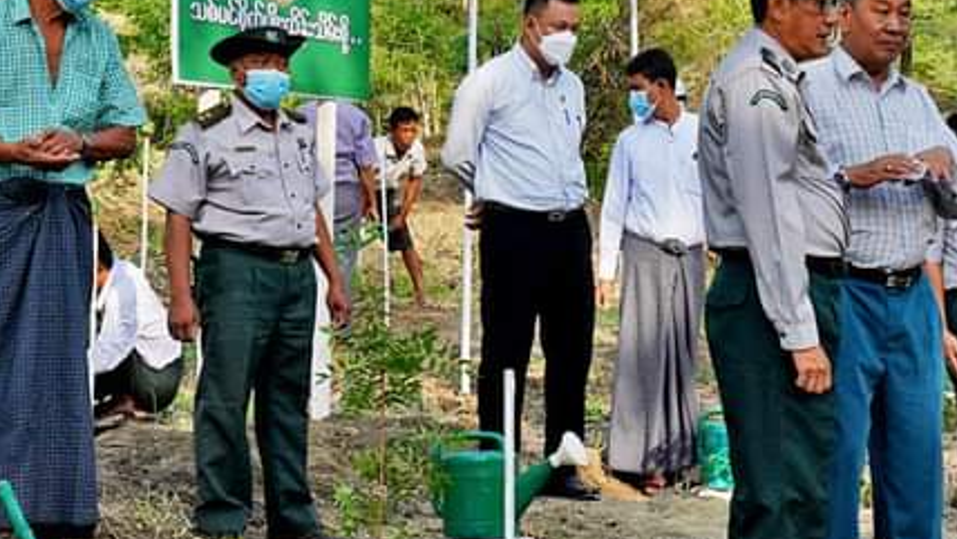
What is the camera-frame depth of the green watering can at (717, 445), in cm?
850.0
